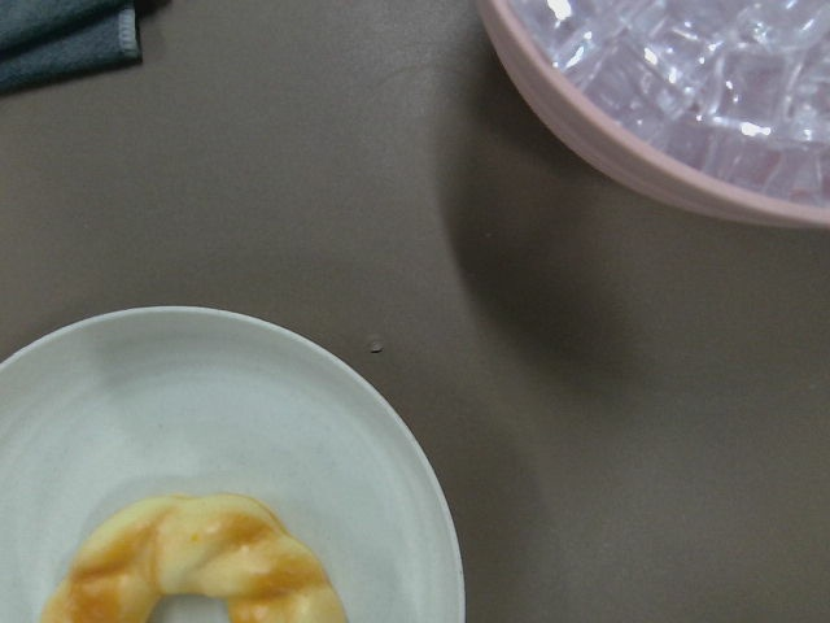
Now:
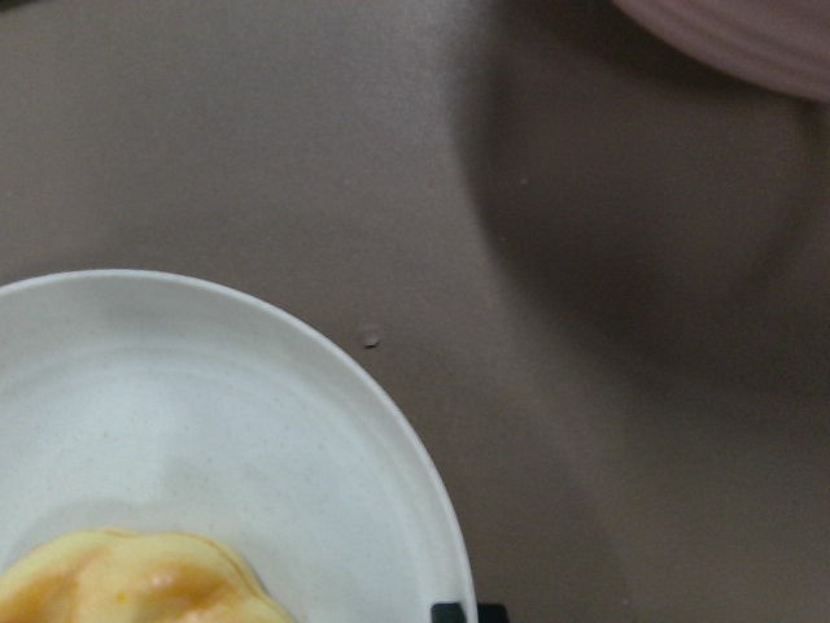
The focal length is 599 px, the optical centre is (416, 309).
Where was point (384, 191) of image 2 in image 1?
[386, 237]
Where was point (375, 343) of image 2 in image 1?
[379, 349]
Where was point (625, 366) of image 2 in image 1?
[555, 367]
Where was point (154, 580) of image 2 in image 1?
[218, 525]
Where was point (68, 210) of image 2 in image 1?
[135, 243]
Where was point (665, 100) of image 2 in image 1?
[586, 181]
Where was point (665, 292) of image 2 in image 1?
[583, 315]
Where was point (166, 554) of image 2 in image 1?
[228, 503]
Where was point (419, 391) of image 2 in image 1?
[410, 384]
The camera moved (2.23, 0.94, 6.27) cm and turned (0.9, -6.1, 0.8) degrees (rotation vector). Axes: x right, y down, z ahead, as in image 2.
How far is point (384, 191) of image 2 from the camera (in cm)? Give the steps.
In image 1: (386, 237)
Lens distortion: small
With the camera's turn undone = (386, 237) rotated by (-0.9, 6.1, -0.8) degrees = (449, 246)
Disparity in x = 449 - 384 = 65 px
Pixels from centre = 449 - 416 = 33 px
Depth = (focal length * move right - pixels from centre * move ahead) / disparity = (599 * 2.23 - 33 * 6.27) / 65 = (1335.77 - 206.91) / 65 = 1128.86 / 65 = 17.4 cm
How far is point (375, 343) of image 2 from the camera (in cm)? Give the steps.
In image 1: (379, 349)
Lens distortion: small
With the camera's turn undone = (379, 349) rotated by (-0.9, 6.1, -0.8) degrees = (443, 358)
Disparity in x = 443 - 375 = 68 px
Pixels from centre = 443 - 416 = 27 px
Depth = (focal length * move right - pixels from centre * move ahead) / disparity = (599 * 2.23 - 27 * 6.27) / 68 = (1335.77 - 169.29) / 68 = 1166.48 / 68 = 17.2 cm
